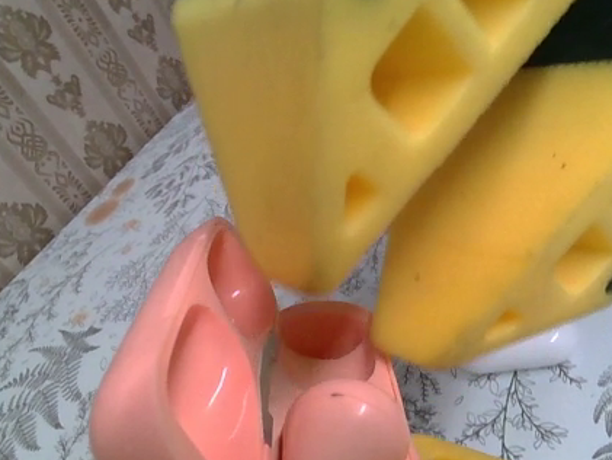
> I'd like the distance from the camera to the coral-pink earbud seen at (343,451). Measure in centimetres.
6.1 centimetres
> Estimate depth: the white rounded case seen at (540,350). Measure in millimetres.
256 millimetres
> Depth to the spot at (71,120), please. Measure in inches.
25.1 inches
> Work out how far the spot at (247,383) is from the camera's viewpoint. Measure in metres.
0.074 metres
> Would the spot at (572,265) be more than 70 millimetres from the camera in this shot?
Yes
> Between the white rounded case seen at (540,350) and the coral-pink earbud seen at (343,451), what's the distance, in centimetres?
22.3 centimetres
